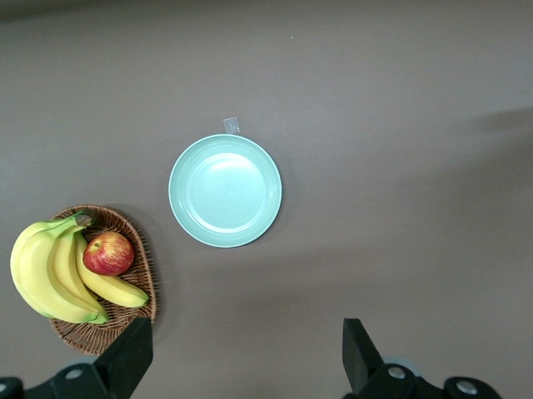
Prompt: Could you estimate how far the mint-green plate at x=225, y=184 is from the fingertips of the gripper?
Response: Around 43.2 centimetres, I'd say.

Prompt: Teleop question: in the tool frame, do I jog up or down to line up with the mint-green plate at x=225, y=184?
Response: Move the gripper up.

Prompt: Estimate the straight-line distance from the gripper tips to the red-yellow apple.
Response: I'd put it at 44.3 centimetres.

